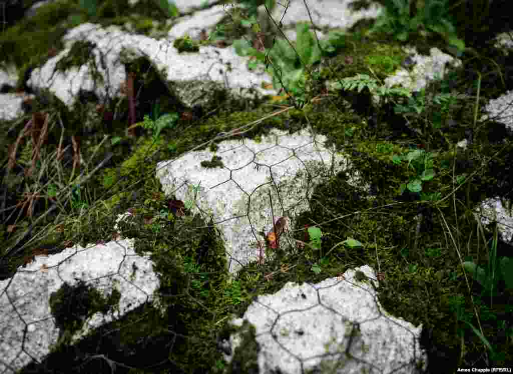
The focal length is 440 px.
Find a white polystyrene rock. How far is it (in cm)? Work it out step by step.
Pixel: (161, 58)
Endpoints: (36, 68), (268, 74)
Size in pixels = √((268 − 36)² + (74 − 68)²) = 232 px
Physical size ≈ 42.2 cm
Distance from the camera = focal length × physical size / size in pixels = 440 × 42.2 / 232 = 80.0 cm
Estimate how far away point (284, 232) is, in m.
0.597
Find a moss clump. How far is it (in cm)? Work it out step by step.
Pixel: (78, 307)
Endpoints: (54, 317), (116, 289)
Size in pixels = √((116 − 54)² + (317 − 289)²) = 68 px
Physical size ≈ 8.1 cm
Distance from the camera = focal length × physical size / size in pixels = 440 × 8.1 / 68 = 52.4 cm
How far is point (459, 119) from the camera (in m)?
0.715
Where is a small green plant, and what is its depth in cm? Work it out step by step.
Pixel: (292, 59)
Endpoints: (237, 54), (343, 43)
Size in pixels = √((343 − 237)² + (54 − 43)²) = 107 px
Physical size ≈ 18.3 cm
Distance from the camera = focal length × physical size / size in pixels = 440 × 18.3 / 107 = 75.3 cm
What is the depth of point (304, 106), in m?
0.719
